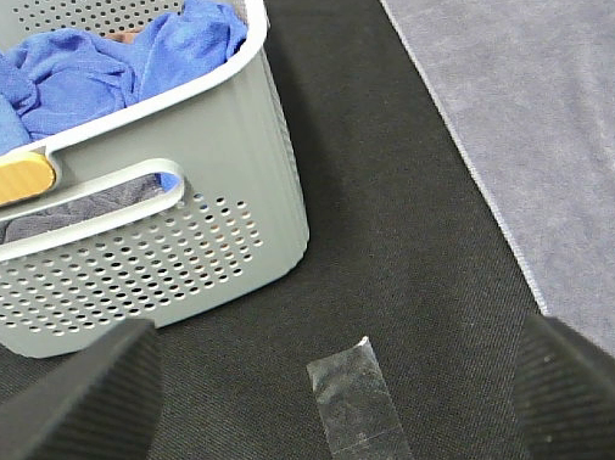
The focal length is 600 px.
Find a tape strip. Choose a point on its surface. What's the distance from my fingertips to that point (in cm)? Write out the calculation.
Where the fingertips would meet: at (337, 359), depth ≈ 12.1 cm
Tape strip: at (364, 441), depth ≈ 35.9 cm
Forward = object depth − fingertip depth = 35.9 − 12.1 = 23.8 cm
Right of the fingertips ≈ 1.6 cm
Down from the fingertips ≈ 11.1 cm
Distance = √(forward² + right² + down²) = √(23.8² + 1.6² + 11.1²) = 26.3 cm
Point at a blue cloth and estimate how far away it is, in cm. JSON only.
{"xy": [84, 63], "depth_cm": 52.8}
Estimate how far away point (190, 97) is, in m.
0.29
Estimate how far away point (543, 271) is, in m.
0.41
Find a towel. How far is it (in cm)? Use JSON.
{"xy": [583, 106], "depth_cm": 50.8}
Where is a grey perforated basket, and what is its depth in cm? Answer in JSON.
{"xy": [193, 169], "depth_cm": 32.7}
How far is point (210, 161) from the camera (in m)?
0.33
